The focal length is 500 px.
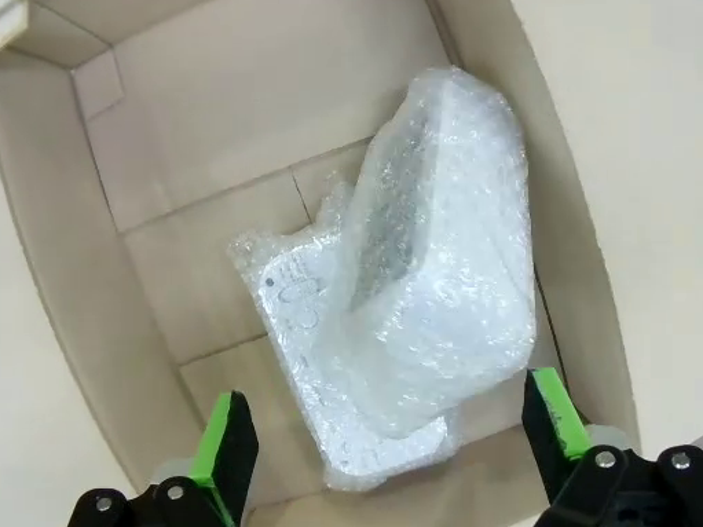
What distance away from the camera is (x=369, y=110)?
11.51 inches

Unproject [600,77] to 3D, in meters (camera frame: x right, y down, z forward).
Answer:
(0.109, -0.081, 0.189)

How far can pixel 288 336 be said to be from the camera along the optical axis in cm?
26.1

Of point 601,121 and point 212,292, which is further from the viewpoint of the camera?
point 212,292

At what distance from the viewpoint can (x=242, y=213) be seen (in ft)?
0.999

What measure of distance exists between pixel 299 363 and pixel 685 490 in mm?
209

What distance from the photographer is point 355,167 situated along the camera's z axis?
297mm

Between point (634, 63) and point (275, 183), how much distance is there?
213 mm

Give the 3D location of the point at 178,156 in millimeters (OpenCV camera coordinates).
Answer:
(-111, -68, 300)

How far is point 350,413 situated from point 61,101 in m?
0.266

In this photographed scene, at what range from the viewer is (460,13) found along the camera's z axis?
249mm

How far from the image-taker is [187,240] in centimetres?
30.8

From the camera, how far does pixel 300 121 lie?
11.60 inches

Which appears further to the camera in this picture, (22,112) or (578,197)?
(22,112)

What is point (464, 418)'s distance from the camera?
12.64 inches

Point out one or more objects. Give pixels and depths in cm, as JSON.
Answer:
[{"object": "cardboard box", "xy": [55, 205], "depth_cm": 24.6}]

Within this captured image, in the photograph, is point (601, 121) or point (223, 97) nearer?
point (601, 121)

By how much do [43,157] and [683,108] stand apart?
338 millimetres
